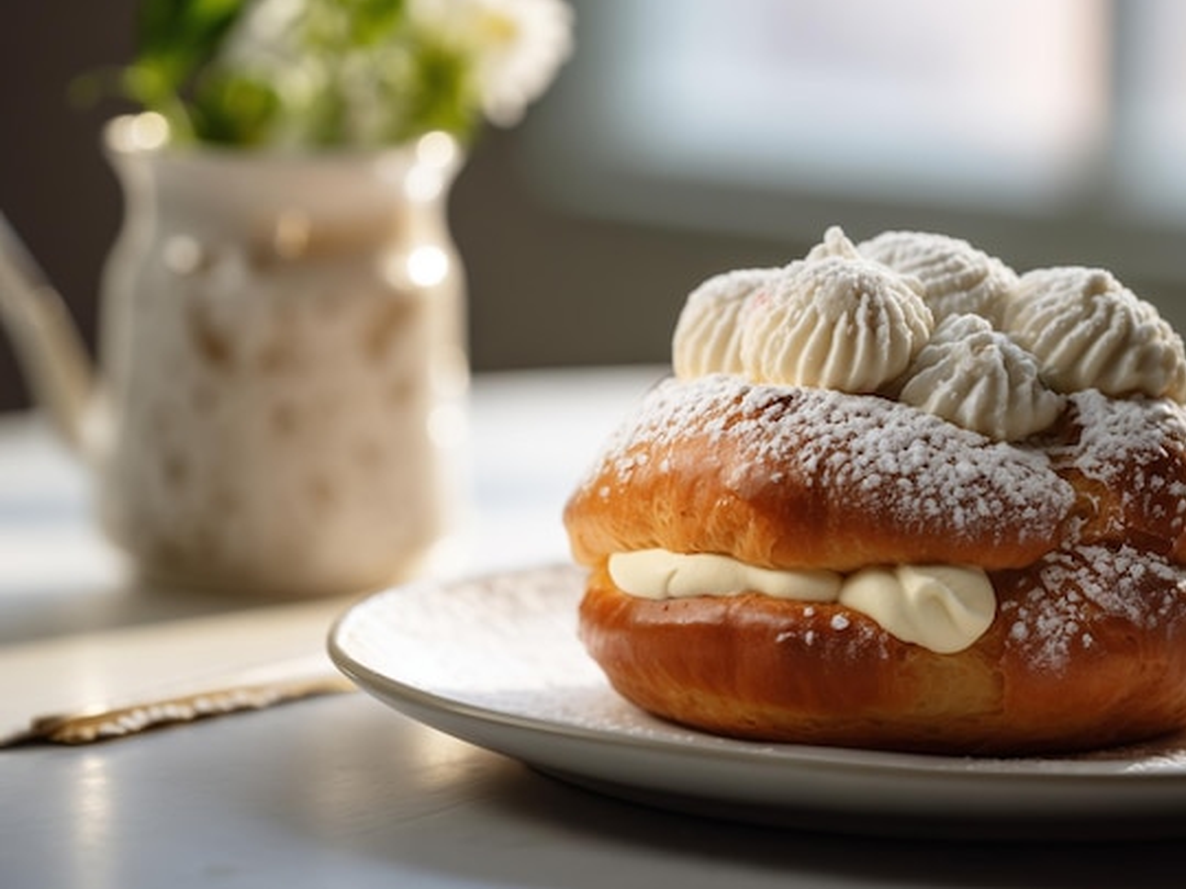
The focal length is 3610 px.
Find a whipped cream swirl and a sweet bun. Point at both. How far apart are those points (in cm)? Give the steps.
Whipped cream swirl: at (833, 323), depth ≈ 55.0 cm
Sweet bun: at (921, 530), depth ≈ 53.5 cm
Difference in the image plane ≈ 3.3 cm
Depth difference = 55.0 − 53.5 = 1.5 cm
Total distance = √(difference in the image plane² + depth difference²) = √(3.3² + 1.5²) = 3.6 cm
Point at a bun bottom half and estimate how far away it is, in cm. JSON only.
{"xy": [923, 699], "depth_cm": 53.3}
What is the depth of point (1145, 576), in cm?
54.7
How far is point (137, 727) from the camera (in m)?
0.595
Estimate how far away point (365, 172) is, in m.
0.751
